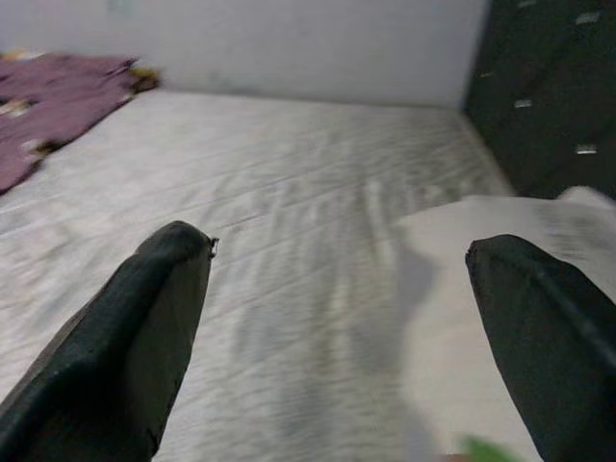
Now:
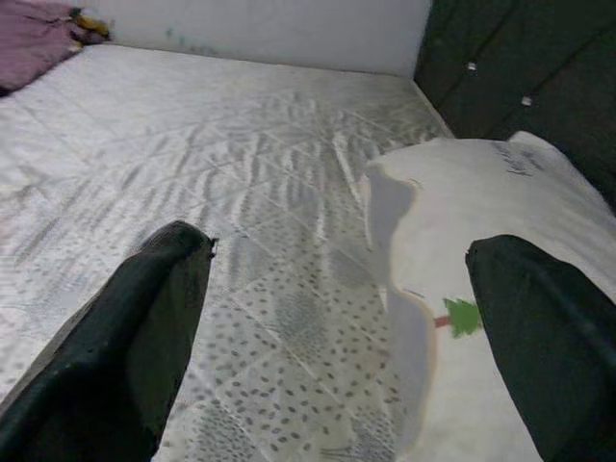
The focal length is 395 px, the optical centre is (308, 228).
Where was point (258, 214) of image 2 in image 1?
[274, 279]
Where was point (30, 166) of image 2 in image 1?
[64, 224]
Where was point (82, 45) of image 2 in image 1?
[134, 93]
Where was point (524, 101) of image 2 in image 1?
[582, 151]
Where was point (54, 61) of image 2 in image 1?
[106, 111]
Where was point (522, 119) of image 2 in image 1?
[580, 171]
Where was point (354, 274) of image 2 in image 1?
[370, 357]
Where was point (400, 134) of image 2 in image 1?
[442, 177]
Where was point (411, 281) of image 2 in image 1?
[420, 394]
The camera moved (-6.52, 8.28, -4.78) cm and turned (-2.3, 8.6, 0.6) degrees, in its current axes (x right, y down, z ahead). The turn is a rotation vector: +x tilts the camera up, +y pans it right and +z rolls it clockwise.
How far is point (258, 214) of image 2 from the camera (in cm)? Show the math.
Match in image 1: (274, 279)
Lens distortion: small
Corrected for the turn = (274, 279) rotated by (2.3, -8.6, -0.6) degrees = (214, 265)
Shift in y = 265 − 214 = 51 px
Pixels from centre = 265 − 228 = 37 px
Depth = (focal length × move down − pixels from centre × move ahead) ÷ shift = (395 × 8.28 − 37 × (-4.78)) ÷ 51 = (3270.6 − (-176.86)) ÷ 51 = 3447.46 ÷ 51 = 67.6 cm
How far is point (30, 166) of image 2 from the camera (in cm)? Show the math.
Match in image 1: (64, 224)
Lens distortion: small
Corrected for the turn = (64, 224) rotated by (2.3, -8.6, -0.6) degrees = (-28, 210)
Shift in x = -28 − 30 = -58 px
Pixels from centre = -28 − 308 = -336 px
Depth = (focal length × move right − pixels from centre × move ahead) ÷ shift = (395 × (-6.52) − (-336) × (-4.78)) ÷ (-58) = (-2575.4 − 1606.08) ÷ (-58) = -4181.48 ÷ (-58) = 72.1 cm
